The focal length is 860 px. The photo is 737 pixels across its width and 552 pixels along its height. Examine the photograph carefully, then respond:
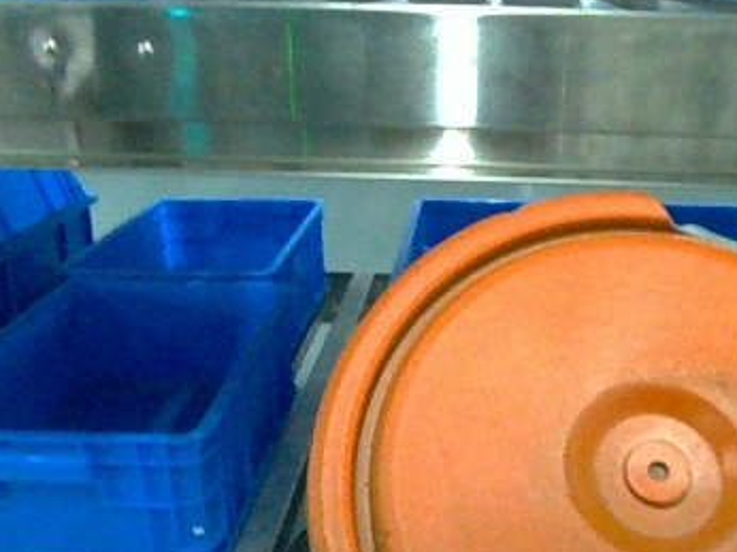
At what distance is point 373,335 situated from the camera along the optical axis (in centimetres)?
6.8

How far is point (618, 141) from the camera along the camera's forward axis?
49.4cm

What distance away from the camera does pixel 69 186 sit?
154.2 centimetres

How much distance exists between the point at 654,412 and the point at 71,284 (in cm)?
122.4

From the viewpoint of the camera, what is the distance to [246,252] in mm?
1617

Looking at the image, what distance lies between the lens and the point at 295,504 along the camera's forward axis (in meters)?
0.907

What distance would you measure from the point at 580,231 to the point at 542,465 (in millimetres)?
19

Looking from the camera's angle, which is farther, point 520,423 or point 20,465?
point 20,465

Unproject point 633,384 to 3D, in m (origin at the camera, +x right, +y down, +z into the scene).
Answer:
(0.020, 0.008, 0.064)

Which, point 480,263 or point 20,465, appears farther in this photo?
point 20,465

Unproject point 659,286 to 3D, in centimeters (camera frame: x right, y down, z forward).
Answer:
(2.3, 0.1, 6.5)

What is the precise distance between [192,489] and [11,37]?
1.496 feet

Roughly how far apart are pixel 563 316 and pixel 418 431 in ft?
0.047

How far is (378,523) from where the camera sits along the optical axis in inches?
2.56

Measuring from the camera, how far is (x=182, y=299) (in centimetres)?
121.5

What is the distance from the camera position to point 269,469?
1018 mm

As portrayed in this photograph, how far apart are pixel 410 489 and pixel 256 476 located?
96.2 cm

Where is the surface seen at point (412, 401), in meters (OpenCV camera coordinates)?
(0.003, 0.010, 0.066)

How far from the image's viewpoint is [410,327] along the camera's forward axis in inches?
2.66
